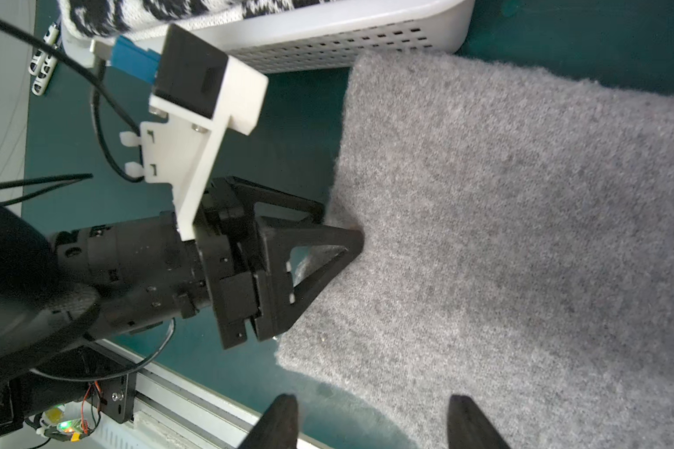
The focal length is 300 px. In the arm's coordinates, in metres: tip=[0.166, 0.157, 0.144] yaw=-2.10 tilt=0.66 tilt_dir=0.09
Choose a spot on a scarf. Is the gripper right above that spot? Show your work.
Scarf: pixel (529, 217)
Spot straight below the gripper: (433, 344)
Error right in the picture ≈ 0.055 m
Error up in the picture ≈ 0.074 m
Picture right, in the arm's axes = (cos(yaw), sin(yaw)) = (cos(-2.10), sin(-2.10)) = (-0.505, -0.863)
Picture up, in the arm's axes = (-sin(yaw), cos(yaw)) = (0.863, -0.505)
Move = error right * picture right + error up * picture up = 0.055 * (-0.505, -0.863) + 0.074 * (0.863, -0.505) = (0.036, -0.085) m
New position = tip + move = (0.166, 0.157) + (0.036, -0.085) = (0.202, 0.072) m
Length of the move = sqrt(0.036^2 + (-0.085)^2) = 0.092 m
Lined up (within 0.02 m)? 0.092 >= 0.02, so no
